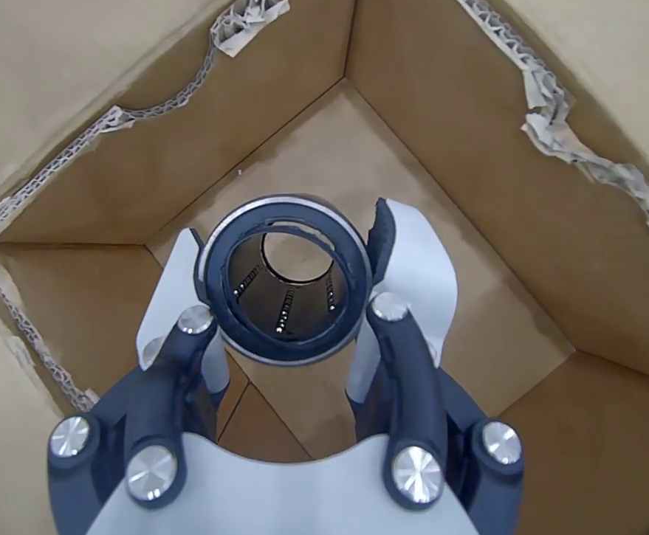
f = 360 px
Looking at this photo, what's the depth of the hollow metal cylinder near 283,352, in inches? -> about 3.9 inches
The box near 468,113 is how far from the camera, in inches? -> about 7.2 inches
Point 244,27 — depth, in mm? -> about 135 millimetres
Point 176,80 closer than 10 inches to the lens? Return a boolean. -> true
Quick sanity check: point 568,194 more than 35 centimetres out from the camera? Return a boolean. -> false
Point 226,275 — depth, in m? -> about 0.098 metres
